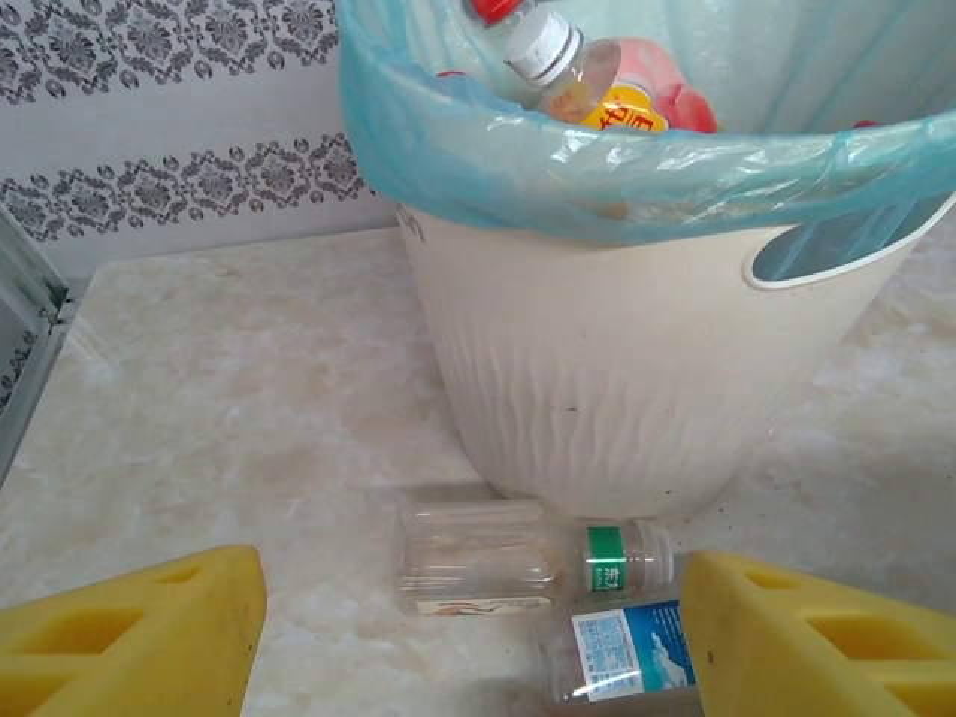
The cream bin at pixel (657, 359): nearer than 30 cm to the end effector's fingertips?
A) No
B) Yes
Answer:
B
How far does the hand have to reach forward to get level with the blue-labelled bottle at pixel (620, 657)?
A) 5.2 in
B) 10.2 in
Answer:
A
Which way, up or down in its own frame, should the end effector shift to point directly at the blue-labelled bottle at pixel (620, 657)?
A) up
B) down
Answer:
B
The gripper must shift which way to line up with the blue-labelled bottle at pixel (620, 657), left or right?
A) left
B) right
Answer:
B
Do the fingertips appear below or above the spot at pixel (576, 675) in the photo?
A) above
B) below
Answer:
A
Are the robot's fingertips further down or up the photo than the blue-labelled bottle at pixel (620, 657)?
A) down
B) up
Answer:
B
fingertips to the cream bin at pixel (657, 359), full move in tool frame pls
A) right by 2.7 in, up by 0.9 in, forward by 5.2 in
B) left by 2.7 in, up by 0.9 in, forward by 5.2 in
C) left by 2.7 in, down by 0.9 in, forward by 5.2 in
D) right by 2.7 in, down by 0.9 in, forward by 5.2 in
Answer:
D
